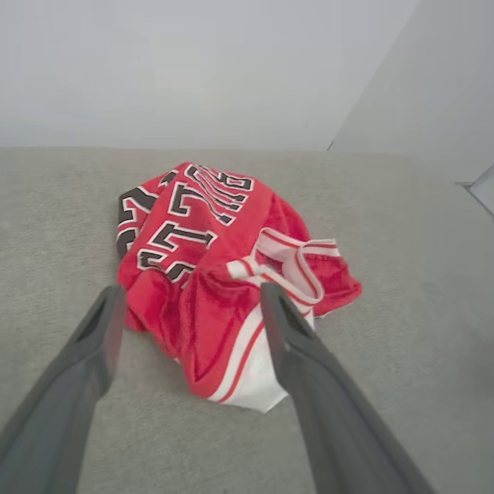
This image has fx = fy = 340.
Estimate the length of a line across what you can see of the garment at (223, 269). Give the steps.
Physical span ~ 16.0 cm
Edge pixels: (160, 348), (282, 198)
Span in the image = sqrt((282 - 160)**2 + (348 - 198)**2) = 193 px
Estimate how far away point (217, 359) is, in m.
0.208
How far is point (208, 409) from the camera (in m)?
0.245
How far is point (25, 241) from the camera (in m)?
0.299
